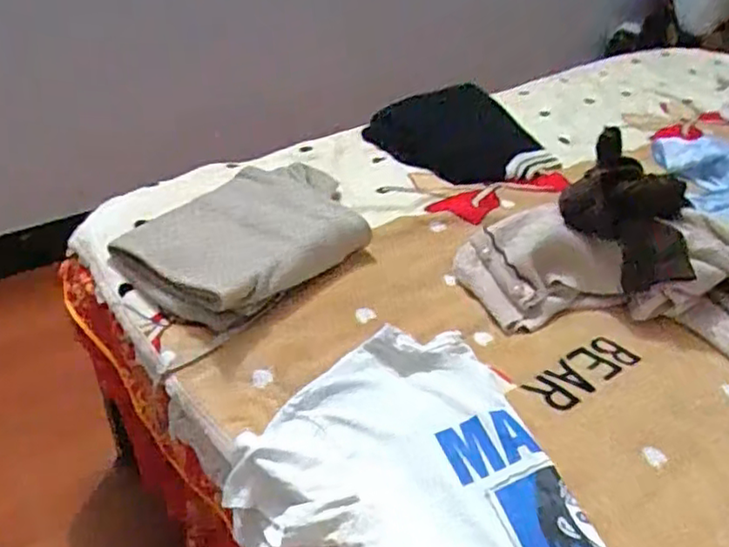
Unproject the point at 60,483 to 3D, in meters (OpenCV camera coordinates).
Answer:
(-0.623, 0.431, 1.356)

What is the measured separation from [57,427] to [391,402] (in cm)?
90.3

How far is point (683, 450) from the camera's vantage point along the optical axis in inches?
26.31

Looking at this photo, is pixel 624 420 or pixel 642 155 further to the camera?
pixel 642 155

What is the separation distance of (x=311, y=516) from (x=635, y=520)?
11.62 inches

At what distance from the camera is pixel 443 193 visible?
111.1 centimetres

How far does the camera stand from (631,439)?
0.680 metres

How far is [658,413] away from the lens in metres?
0.707

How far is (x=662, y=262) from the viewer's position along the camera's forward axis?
81.2cm

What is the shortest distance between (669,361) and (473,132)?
0.823 metres

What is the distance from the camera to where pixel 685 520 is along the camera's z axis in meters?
0.602

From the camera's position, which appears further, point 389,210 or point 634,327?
point 389,210

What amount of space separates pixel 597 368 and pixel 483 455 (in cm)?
20.5

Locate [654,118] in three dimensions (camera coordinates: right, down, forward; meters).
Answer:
(0.637, -0.339, 1.453)

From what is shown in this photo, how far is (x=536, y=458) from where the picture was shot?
624 millimetres

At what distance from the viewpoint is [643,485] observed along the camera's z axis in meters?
0.636

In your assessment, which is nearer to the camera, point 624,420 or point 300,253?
point 624,420

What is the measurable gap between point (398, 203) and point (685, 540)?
641mm

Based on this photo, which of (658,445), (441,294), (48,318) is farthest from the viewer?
(48,318)

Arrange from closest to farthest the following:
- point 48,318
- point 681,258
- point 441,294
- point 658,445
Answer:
point 658,445 → point 681,258 → point 441,294 → point 48,318

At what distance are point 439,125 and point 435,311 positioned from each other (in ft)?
2.152

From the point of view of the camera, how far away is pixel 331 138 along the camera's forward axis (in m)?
1.250

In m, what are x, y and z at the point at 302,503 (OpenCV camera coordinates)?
(-0.056, 0.208, 0.598)
